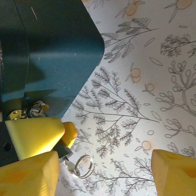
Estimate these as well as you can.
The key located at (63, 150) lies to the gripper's left.
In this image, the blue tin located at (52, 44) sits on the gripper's left.
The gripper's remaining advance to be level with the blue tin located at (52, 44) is 2.5 cm.
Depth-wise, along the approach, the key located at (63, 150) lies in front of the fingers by 3.4 cm.
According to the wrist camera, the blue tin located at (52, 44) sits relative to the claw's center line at 6.1 cm up.
